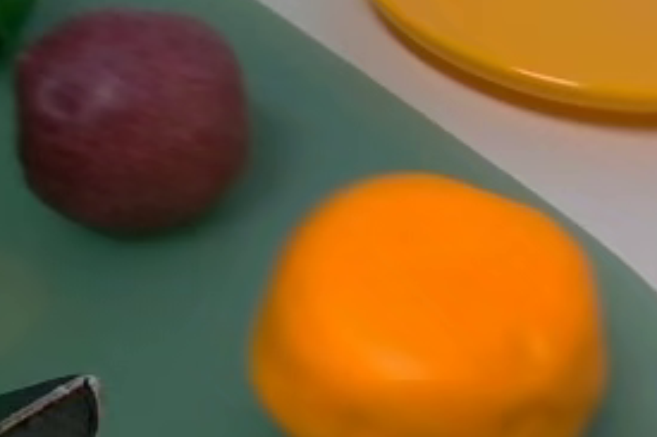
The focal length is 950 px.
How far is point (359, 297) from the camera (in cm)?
18.0
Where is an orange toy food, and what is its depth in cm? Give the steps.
Location: (431, 352)
Edge pixels: (271, 289), (595, 405)
Size in pixels = sqrt((595 - 271)**2 + (405 - 289)**2) = 344 px
Actual size ~ 6.8 cm
Depth = focal length * actual size / size in pixels = 950 * 6.8 / 344 = 18.8 cm
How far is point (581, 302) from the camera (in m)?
0.18
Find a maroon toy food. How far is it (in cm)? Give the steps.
Location: (127, 96)
Edge pixels: (17, 121), (247, 121)
Size in pixels = 247 - 17 = 230 px
Actual size ~ 5.8 cm
Depth = focal length * actual size / size in pixels = 950 * 5.8 / 230 = 24.0 cm
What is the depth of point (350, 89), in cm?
31.9
